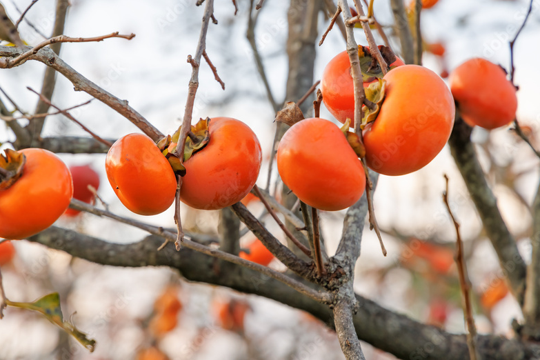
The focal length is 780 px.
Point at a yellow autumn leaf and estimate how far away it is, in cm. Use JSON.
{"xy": [56, 317], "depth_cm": 53.9}
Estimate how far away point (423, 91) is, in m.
0.504
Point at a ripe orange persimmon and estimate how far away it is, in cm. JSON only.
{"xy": [409, 121], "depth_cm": 49.9}
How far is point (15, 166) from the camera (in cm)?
57.8
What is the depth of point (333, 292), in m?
0.617
